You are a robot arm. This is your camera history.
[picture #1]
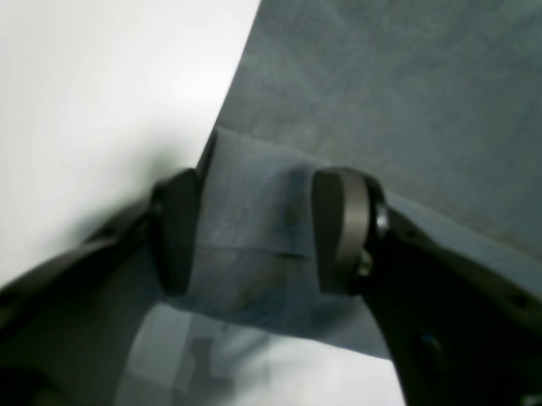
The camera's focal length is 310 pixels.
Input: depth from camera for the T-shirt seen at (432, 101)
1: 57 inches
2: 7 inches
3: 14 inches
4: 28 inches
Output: 2
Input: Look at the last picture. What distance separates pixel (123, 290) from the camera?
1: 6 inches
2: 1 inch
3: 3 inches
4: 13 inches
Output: 3
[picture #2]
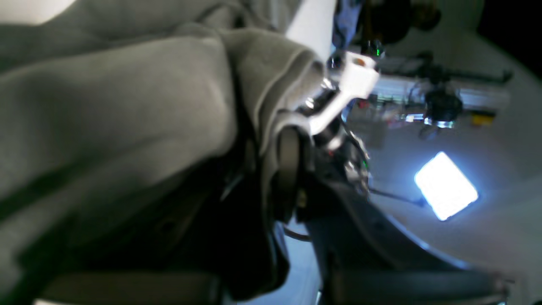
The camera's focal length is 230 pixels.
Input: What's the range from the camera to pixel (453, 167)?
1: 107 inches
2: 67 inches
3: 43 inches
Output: 3
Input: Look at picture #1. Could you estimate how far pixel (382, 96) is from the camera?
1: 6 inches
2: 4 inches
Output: 1
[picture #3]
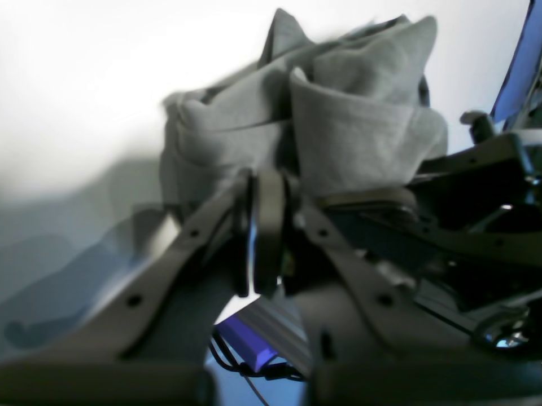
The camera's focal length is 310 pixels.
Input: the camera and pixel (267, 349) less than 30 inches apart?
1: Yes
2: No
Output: 1
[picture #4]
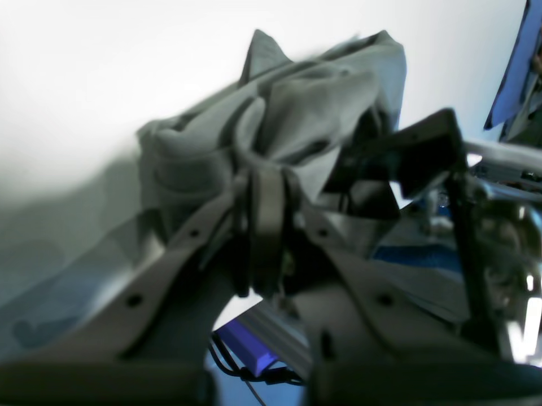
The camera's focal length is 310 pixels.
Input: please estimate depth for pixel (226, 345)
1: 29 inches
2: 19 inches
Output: 2
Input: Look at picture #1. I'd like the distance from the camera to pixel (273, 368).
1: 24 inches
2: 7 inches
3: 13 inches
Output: 2
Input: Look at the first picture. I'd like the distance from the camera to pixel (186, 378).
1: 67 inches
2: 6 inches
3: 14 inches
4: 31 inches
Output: 2
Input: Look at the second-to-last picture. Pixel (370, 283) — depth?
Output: 3 inches
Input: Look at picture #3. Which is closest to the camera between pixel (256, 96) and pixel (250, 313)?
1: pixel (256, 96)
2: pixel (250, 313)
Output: 1
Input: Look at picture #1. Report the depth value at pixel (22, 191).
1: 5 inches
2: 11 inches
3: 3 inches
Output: 1
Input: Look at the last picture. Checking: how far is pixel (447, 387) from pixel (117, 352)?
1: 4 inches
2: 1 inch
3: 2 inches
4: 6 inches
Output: 3
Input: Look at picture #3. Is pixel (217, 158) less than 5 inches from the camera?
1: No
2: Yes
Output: 1
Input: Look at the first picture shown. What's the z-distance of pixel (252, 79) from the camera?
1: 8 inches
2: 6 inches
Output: 2
